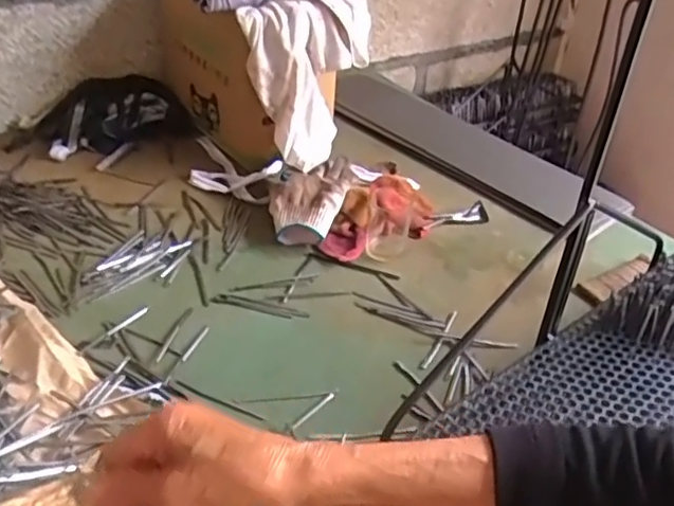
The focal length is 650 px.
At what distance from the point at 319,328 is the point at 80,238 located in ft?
1.189

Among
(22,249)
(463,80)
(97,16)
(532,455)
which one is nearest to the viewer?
(532,455)

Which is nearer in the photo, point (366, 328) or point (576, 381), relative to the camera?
point (576, 381)

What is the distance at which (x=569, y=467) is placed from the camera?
0.356 m

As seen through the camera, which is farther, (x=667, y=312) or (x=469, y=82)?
(x=469, y=82)

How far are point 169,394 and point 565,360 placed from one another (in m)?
0.383

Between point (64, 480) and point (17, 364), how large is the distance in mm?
164

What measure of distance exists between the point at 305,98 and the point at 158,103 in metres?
0.317

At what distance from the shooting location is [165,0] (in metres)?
1.021

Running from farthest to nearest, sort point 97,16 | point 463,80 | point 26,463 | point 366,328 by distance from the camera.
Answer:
point 463,80, point 97,16, point 366,328, point 26,463

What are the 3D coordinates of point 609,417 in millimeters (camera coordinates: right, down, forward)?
(226, 136, 536)

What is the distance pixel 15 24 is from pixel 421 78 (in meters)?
0.915

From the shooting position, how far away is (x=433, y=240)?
87.0 centimetres

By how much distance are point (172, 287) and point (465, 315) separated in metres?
0.354

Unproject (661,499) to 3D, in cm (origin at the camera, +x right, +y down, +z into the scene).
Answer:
(16.9, 12.8, 33.6)

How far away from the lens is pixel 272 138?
94.1 cm

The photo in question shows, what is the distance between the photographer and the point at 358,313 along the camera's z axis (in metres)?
0.754

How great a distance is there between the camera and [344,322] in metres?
0.738

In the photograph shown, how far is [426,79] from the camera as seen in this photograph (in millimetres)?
1593

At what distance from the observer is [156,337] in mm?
717

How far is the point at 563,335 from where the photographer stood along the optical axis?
616 millimetres

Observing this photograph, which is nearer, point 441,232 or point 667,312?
point 667,312

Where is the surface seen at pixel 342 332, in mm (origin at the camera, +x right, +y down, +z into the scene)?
(6, 89, 722)
